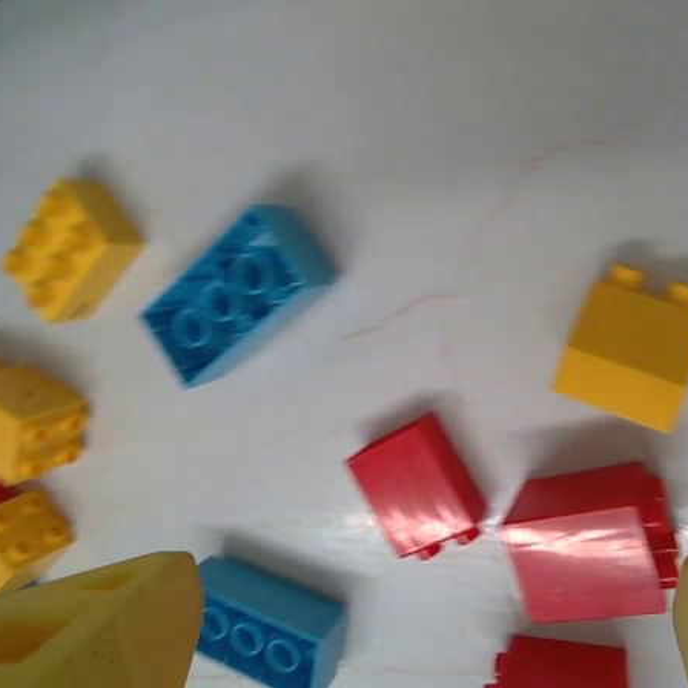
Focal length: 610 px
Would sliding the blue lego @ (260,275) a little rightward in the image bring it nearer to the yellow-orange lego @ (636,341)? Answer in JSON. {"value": "yes"}
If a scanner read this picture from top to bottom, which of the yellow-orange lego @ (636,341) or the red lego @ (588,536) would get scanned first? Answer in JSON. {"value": "the yellow-orange lego"}
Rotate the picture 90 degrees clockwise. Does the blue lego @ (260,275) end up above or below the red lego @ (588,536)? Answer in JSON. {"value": "above"}
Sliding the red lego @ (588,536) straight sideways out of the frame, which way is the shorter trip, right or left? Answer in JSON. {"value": "right"}
